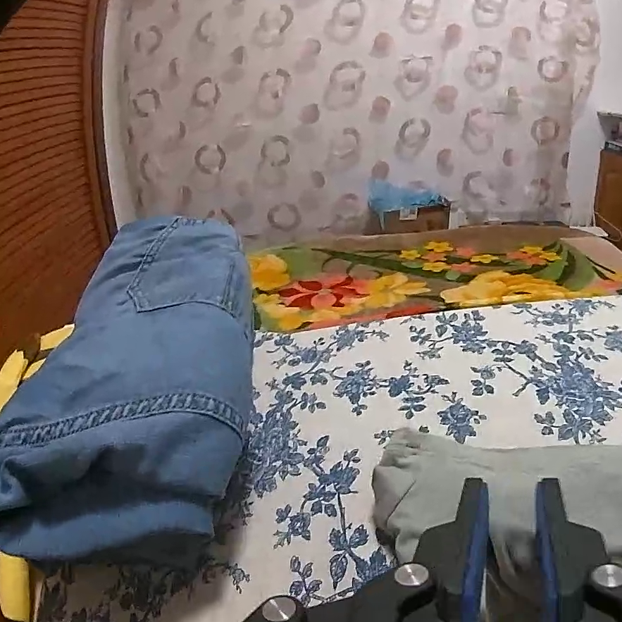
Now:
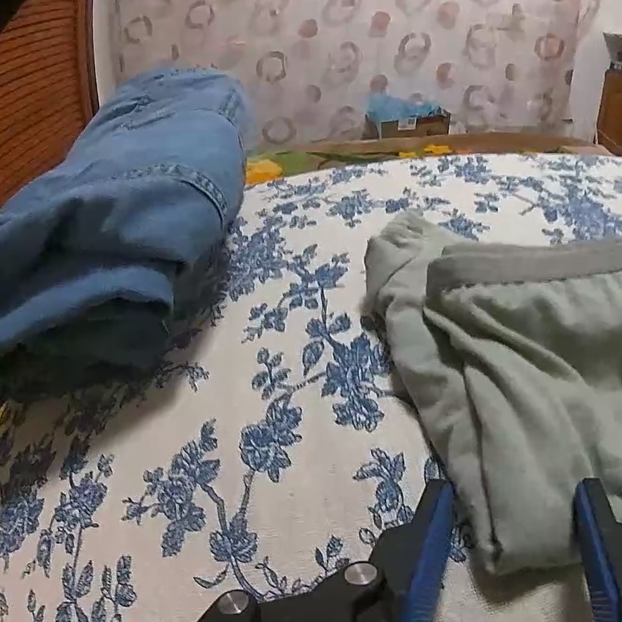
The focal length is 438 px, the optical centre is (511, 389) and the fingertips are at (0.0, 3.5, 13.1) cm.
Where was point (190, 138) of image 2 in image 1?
[200, 347]
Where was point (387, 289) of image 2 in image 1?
[394, 519]
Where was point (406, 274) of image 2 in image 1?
[409, 502]
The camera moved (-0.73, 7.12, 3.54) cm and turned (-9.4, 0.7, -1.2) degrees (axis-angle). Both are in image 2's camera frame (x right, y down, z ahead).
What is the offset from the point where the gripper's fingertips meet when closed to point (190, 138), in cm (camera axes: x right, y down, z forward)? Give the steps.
Match in image 1: (200, 347)
Lens distortion: too large to triangulate
Depth by eye ~ 14.7 cm
Right of the camera ~ -16.2 cm
Down from the camera ~ -12.7 cm
From the fingertips = (right, down, depth) - fingertips = (-16.2, -12.7, 14.7) - (0.0, 3.5, 13.1) = (-16.2, -16.2, 1.6) cm
Would the fingertips close on that exact spot? no
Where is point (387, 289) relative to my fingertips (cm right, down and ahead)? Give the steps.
Match in image 1: (394, 519)
Lens distortion: too large to triangulate
Depth by eye ~ 17.5 cm
Right of the camera ~ -5.2 cm
Down from the camera ~ -4.2 cm
From the fingertips = (right, down, depth) - fingertips = (-5.2, -4.2, 17.5) - (0.0, 3.5, 13.1) = (-5.2, -7.7, 4.4) cm
Would the fingertips close on that exact spot? no
